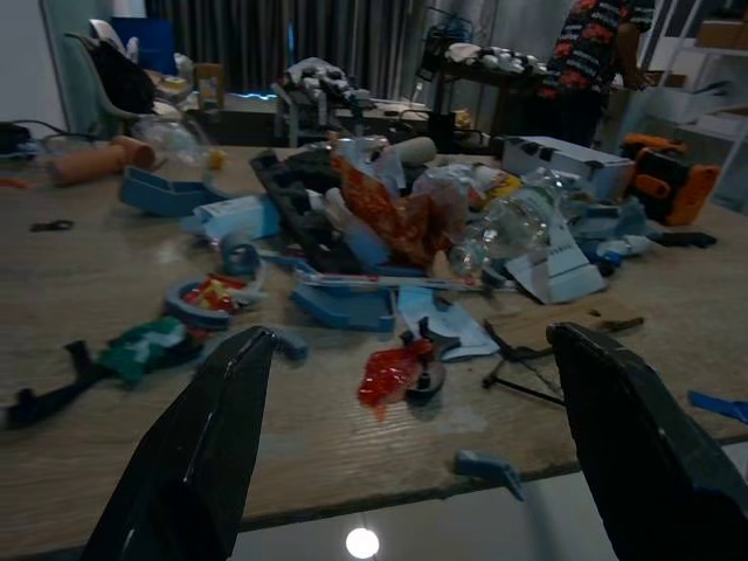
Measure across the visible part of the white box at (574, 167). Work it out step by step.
Physical size ≈ 20.0 cm
Edge pixels: (504, 148), (627, 182)
Apparent size = √((627 − 504)² + (182 − 148)²) = 128 px
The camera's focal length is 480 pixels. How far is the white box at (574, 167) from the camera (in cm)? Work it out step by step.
Depth = focal length × physical size ÷ apparent size = 480 × 20.0 ÷ 128 = 75.0 cm
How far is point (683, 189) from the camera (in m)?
0.662
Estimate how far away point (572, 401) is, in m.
0.097
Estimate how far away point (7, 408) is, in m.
0.263
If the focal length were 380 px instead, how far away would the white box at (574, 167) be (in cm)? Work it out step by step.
Depth = focal length × physical size ÷ apparent size = 380 × 20.0 ÷ 128 = 59.4 cm
